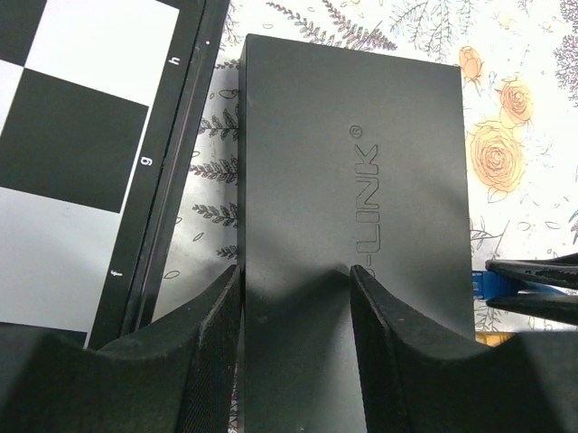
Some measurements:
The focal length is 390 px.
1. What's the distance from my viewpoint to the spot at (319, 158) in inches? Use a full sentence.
Along the camera's viewing axis, the spot at (319, 158) is 5.9 in out.
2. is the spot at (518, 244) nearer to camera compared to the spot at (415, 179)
Nope
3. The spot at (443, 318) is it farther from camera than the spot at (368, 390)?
Yep
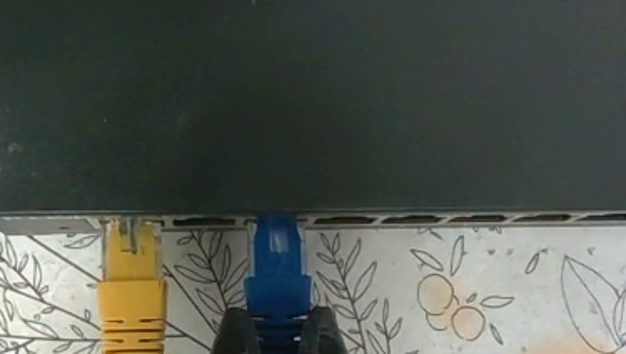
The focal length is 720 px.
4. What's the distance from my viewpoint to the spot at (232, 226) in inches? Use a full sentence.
Along the camera's viewing axis, the spot at (232, 226) is 6.4 in out.
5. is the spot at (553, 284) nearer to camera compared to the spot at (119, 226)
Nope
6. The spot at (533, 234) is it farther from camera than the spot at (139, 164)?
Yep
